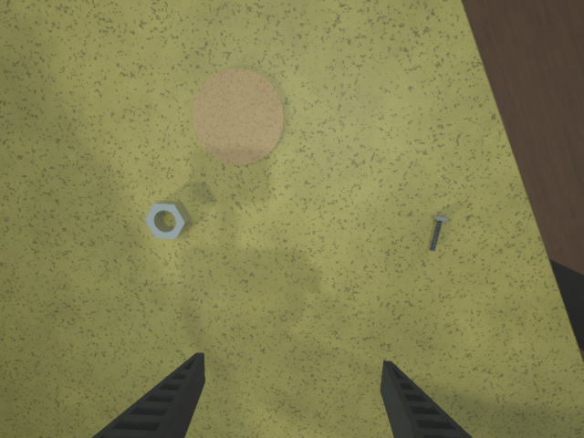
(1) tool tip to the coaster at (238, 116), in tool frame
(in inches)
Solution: 2.4 in to the left, 4.8 in up, 9.0 in forward.
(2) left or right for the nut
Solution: Left.
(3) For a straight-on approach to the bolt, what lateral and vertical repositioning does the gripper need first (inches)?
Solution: 5.9 in to the right, 0.1 in up.
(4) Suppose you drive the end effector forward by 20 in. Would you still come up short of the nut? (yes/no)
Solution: No.
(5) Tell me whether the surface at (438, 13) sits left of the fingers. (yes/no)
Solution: No.
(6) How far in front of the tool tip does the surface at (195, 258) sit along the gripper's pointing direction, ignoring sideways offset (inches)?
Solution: 9.2 in.
